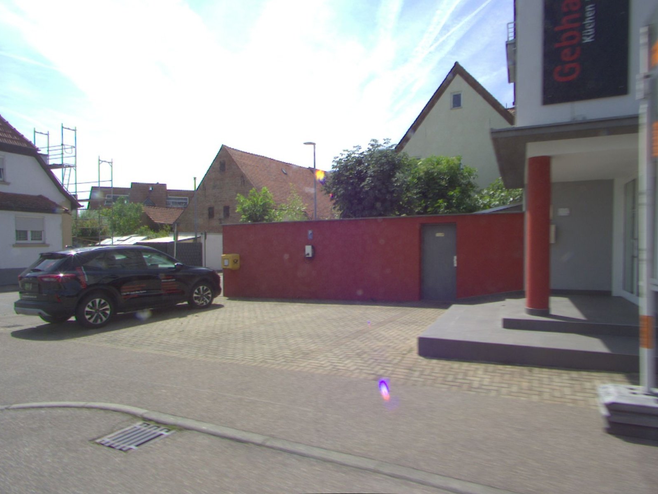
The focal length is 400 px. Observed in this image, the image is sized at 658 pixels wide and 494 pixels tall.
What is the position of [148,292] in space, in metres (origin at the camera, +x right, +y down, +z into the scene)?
(-4.22, 1.02, 9.63)

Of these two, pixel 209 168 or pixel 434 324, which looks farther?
pixel 209 168

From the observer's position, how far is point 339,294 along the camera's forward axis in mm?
11438

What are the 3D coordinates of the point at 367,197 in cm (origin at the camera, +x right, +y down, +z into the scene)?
(129, -159, 1349)

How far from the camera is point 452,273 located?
991 centimetres

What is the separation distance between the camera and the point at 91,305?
8.49m

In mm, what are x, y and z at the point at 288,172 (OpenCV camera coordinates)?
(-4097, -7308, 41681)

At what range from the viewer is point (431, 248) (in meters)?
10.2

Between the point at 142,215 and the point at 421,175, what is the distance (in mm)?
34794

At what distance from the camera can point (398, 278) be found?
10.5m

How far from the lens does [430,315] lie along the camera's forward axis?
8408 millimetres

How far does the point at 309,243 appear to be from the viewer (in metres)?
12.0

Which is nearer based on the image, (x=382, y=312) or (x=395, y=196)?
(x=382, y=312)

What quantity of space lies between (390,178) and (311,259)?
452 cm

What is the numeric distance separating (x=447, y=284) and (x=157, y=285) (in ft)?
22.9

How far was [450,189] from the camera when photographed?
1642cm

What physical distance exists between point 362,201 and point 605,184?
7.54 meters

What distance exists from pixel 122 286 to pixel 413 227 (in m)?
6.89

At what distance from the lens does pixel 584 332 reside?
5.32 m

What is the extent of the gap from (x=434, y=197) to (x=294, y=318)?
10.0 meters

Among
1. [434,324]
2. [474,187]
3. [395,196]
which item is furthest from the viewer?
[474,187]

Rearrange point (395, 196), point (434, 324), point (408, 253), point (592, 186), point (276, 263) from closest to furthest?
point (434, 324) → point (592, 186) → point (408, 253) → point (276, 263) → point (395, 196)

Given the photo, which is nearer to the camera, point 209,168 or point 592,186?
point 592,186
